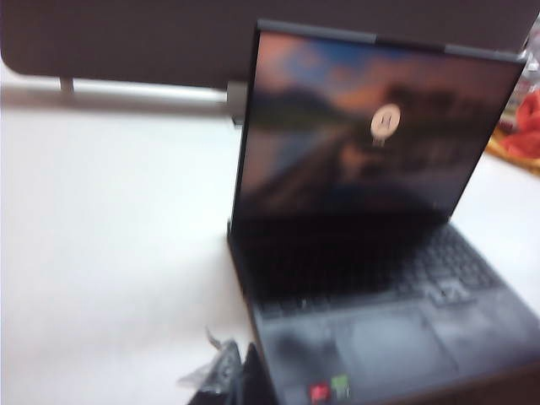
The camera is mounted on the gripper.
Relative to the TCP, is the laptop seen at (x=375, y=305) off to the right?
yes
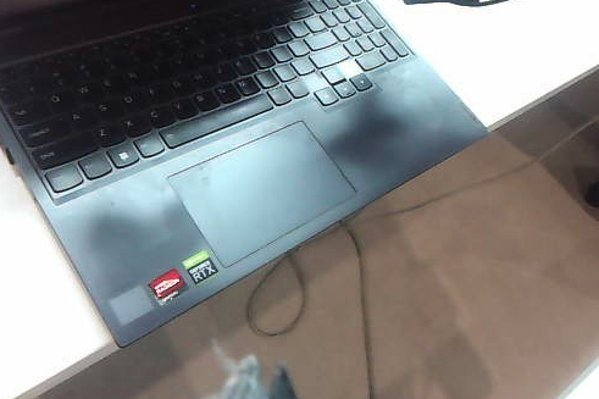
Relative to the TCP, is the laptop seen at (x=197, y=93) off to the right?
no
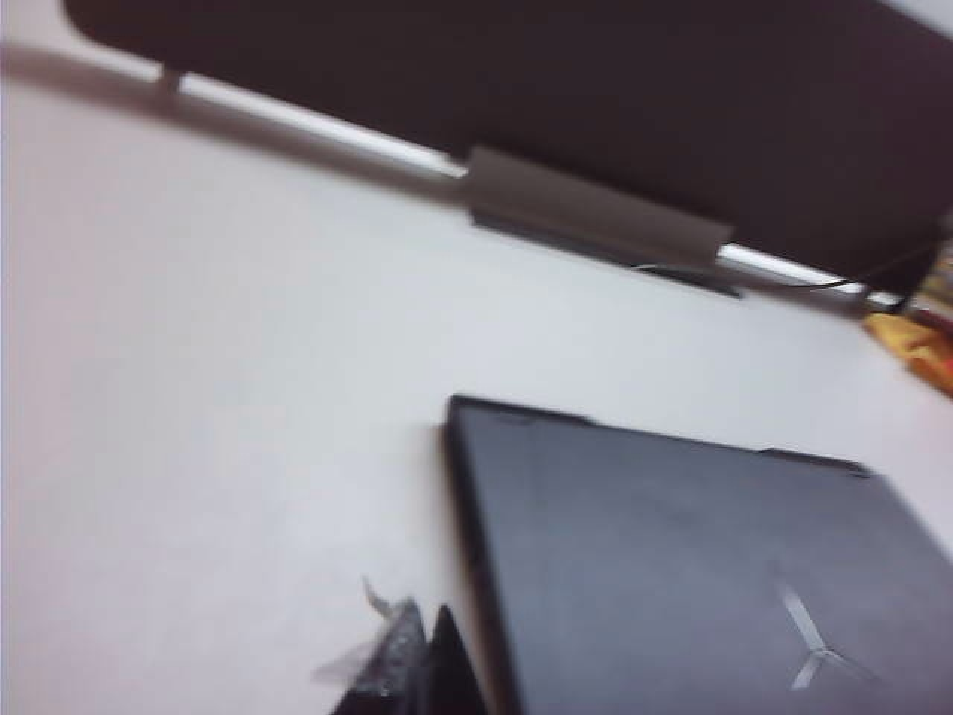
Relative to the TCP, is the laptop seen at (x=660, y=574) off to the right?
yes
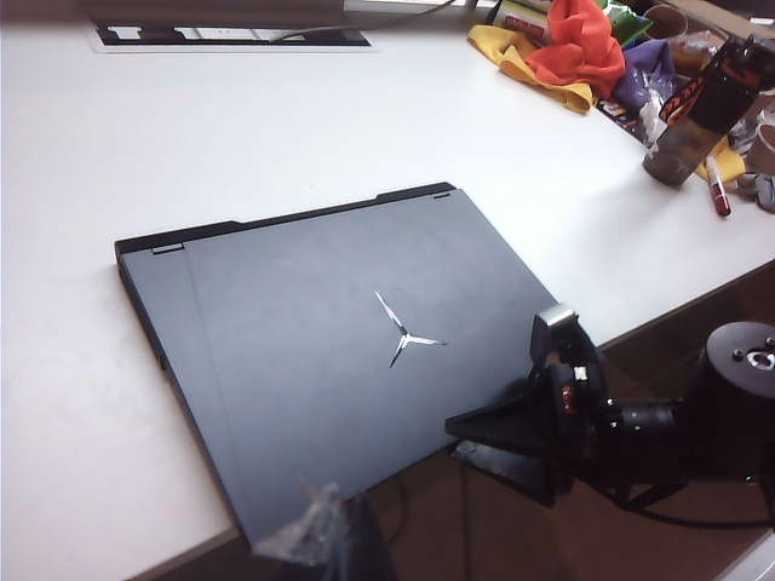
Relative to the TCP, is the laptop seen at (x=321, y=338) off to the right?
no
